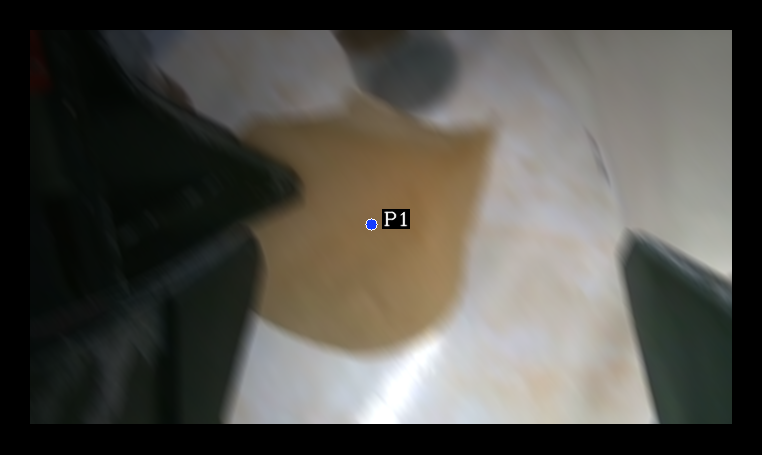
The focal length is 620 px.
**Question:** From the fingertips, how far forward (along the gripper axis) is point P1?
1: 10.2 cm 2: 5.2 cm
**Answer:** 2

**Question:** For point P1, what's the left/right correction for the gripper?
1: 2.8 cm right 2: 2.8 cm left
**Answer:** 2

